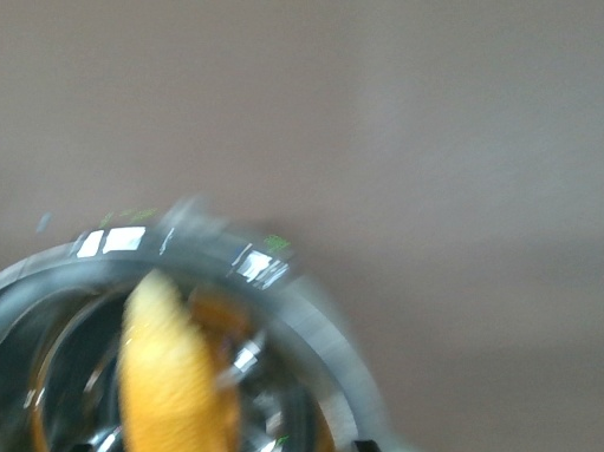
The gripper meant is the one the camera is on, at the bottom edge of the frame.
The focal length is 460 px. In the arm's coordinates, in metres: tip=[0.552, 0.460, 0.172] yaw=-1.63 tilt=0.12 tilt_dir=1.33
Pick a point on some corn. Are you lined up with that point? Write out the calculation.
Corn: at (174, 427)
Spot straight below the gripper: (250, 388)
Gap right in the image: about -0.027 m
Gap up in the image: about -0.003 m
Image right, in the arm's axes = (cos(yaw), sin(yaw)) = (cos(-1.63), sin(-1.63)) = (-0.059, -0.998)
Image up, in the arm's axes = (-sin(yaw), cos(yaw)) = (0.998, -0.059)
Move = gap right * image right + gap up * image up = -0.027 * (-0.059, -0.998) + (-0.003) * (0.998, -0.059) = (-0.001, 0.027) m
Goal = tip + move = (0.552, 0.460) + (-0.001, 0.027) = (0.551, 0.487) m
Length of the move = sqrt((-0.001)^2 + 0.027^2) = 0.027 m
Lined up (within 0.02 m)? 0.027 >= 0.02, so no
